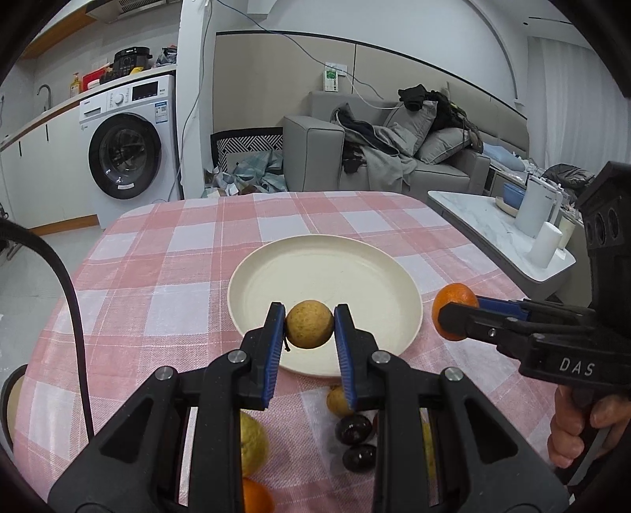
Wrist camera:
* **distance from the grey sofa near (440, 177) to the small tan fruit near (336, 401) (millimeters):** 1487
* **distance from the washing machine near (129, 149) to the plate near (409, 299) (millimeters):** 1563
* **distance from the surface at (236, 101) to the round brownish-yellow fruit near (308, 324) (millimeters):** 1812
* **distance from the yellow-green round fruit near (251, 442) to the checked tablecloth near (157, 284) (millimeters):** 227
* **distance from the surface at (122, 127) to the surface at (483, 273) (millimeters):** 1528
